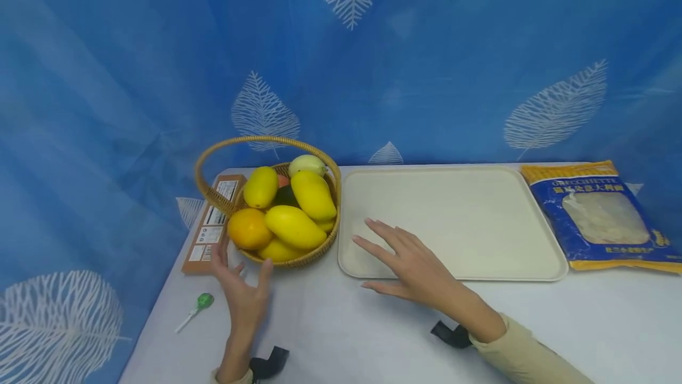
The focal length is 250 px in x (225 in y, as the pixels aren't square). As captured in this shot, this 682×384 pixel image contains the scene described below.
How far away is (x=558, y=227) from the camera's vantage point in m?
0.497

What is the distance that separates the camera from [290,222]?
44.4cm

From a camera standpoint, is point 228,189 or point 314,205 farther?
point 228,189

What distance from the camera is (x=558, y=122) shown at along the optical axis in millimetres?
536

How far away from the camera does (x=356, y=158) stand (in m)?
0.683

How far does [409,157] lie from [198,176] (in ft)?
1.653

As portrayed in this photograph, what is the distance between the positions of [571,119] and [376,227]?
1.674 feet

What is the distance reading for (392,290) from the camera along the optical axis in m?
0.370

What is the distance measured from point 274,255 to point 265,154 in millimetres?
328

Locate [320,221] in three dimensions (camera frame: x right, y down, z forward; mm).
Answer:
(-34, 63, 485)

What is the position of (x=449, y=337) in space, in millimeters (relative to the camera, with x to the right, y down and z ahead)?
(165, 241, 372)

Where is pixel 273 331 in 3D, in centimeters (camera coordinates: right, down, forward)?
(-11.9, 28.1, 45.4)

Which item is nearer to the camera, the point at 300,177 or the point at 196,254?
the point at 300,177

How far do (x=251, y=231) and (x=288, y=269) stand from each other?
0.127m

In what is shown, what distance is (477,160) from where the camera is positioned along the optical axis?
2.202ft

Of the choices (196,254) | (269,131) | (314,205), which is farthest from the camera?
(269,131)

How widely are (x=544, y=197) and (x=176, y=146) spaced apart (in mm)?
819

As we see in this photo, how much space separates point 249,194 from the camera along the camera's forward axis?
48.9 centimetres

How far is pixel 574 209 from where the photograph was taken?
494mm

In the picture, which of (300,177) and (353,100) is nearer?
(300,177)

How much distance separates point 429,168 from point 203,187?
0.522m

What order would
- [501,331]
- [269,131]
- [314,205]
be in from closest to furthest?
1. [501,331]
2. [314,205]
3. [269,131]

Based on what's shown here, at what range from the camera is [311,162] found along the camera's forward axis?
1.721 feet
